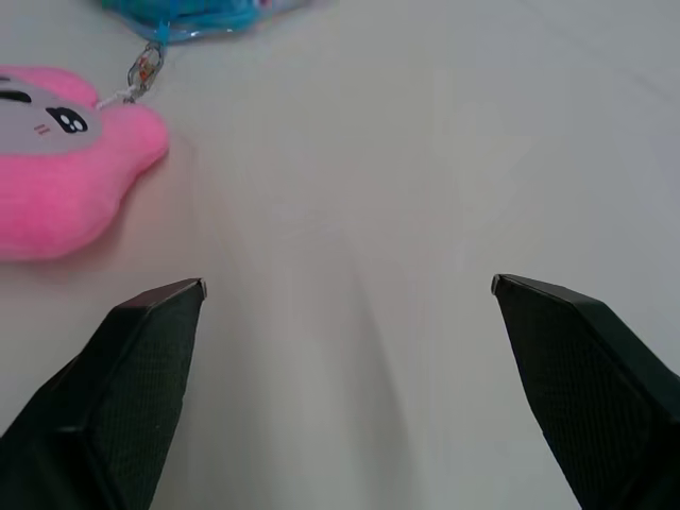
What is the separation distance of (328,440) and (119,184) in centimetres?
13.2

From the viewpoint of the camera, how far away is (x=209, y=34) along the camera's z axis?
0.261 m

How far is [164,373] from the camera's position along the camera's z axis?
7.6 cm

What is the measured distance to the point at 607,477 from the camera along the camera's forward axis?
63mm

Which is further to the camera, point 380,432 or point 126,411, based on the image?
point 380,432

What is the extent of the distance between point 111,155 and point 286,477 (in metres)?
0.142

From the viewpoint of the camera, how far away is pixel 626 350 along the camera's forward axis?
6.3 centimetres

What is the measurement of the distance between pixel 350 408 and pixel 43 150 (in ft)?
0.479

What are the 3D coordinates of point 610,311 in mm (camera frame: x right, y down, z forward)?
(47, 10, 71)

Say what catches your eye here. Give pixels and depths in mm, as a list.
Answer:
- charm (63, 176): 148 mm

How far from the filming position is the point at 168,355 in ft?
0.258

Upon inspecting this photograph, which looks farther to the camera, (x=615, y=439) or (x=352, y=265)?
(x=352, y=265)

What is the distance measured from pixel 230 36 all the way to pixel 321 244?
0.160 meters

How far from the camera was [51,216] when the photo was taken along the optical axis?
0.477ft

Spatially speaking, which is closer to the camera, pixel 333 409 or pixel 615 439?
pixel 615 439

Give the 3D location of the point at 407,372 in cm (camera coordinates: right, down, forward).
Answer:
(2.9, 4.7, 16.7)

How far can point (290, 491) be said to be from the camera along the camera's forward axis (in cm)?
14.3

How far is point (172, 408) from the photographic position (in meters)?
0.081
